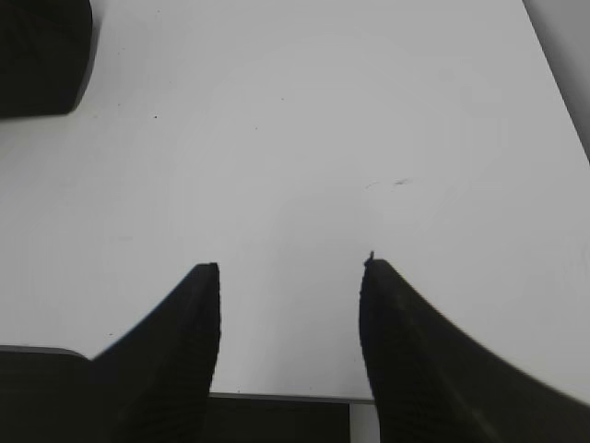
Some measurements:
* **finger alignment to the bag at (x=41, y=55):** left 22 centimeters, up 2 centimeters
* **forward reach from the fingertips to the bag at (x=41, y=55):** 34 centimeters
